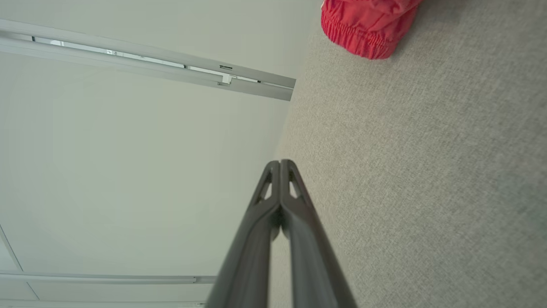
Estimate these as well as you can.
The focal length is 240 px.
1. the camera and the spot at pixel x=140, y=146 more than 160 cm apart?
No.
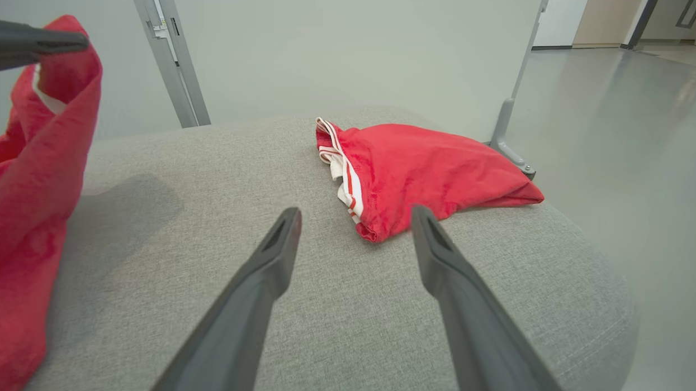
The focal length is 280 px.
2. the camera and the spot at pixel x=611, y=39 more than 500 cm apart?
No.
